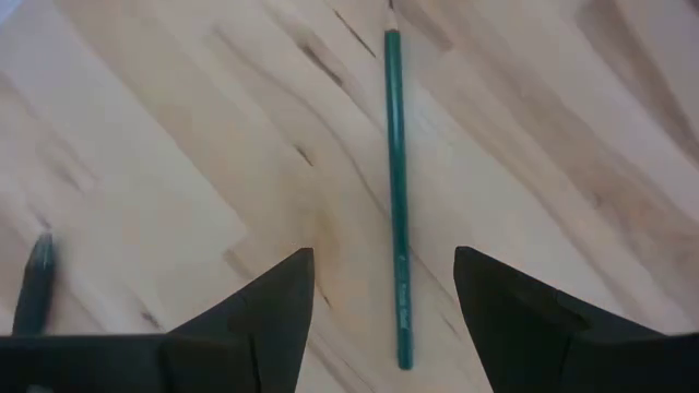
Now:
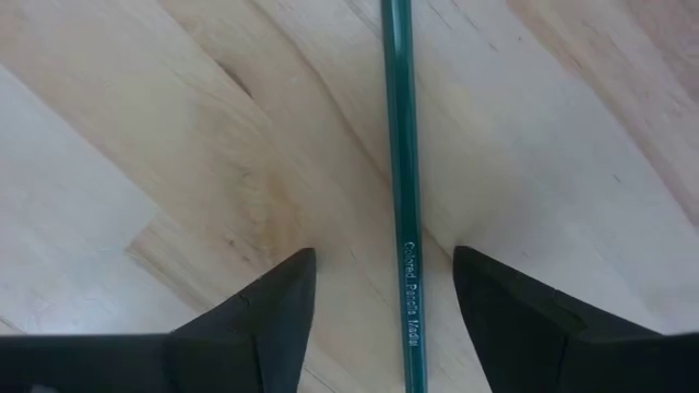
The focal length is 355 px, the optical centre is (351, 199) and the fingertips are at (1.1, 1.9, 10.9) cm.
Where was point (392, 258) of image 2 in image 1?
[389, 267]
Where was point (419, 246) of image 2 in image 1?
[408, 259]
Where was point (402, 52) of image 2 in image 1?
[399, 148]
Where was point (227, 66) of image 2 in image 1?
[299, 147]
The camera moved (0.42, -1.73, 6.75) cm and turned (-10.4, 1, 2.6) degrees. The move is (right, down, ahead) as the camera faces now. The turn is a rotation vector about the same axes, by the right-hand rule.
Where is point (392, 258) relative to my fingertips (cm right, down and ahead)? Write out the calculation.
Same point in image 1: (389, 267)
Lens distortion: small
With the camera's turn undone = (389, 267) rotated by (10.4, -1, -2.6) degrees = (384, 200)
Disparity in y = 200 - 258 = -58 px
Pixels from centre = 200 - 199 = 1 px
Depth = (focal length * move down - pixels from centre * move ahead) / disparity = (355 * (-1.73) - 1 * 6.75) / (-58) = (-614.15 - 6.75) / (-58) = -620.9 / (-58) = 10.7 cm
Right of the camera = (x - centre x) * depth / focal length = (392 - 351) * 10.7 / 355 = 1.2 cm
Down from the camera = (y - centre y) * depth / focal length = (258 - 199) * 10.7 / 355 = 1.8 cm
Offset = (right, down, depth) - fingertips = (1.2, 1.8, 10.7) - (1.1, 1.9, 10.9) = (0.1, -0.1, -0.2) cm
Would closing now pinch that exact spot? yes
